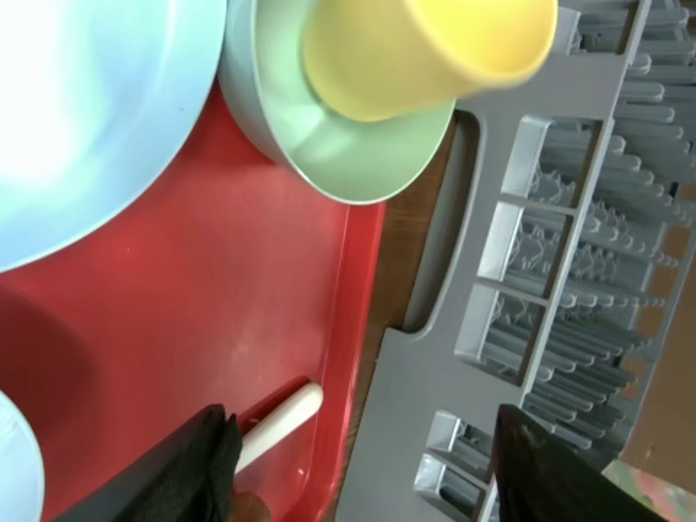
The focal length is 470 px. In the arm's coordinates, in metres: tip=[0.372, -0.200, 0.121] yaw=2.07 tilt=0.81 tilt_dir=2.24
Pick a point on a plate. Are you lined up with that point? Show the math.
Plate: pixel (54, 87)
Where the gripper would land if lowered straight down: (123, 269)
Offset right in the picture: about -0.013 m
Offset up in the picture: about 0.066 m
Picture right, in the arm's axes = (cos(yaw), sin(yaw)) = (cos(2.07), sin(2.07)) = (-0.479, 0.878)
Picture up, in the arm's axes = (-sin(yaw), cos(yaw)) = (-0.878, -0.479)
Move = offset right * picture right + offset up * picture up = -0.013 * (-0.479, 0.878) + 0.066 * (-0.878, -0.479) = (-0.052, -0.043) m
New position = tip + move = (0.372, -0.200) + (-0.052, -0.043) = (0.320, -0.243) m
Distance to move = sqrt((-0.052)^2 + (-0.043)^2) = 0.067 m
Lined up (within 0.02 m)? 0.067 >= 0.02, so no
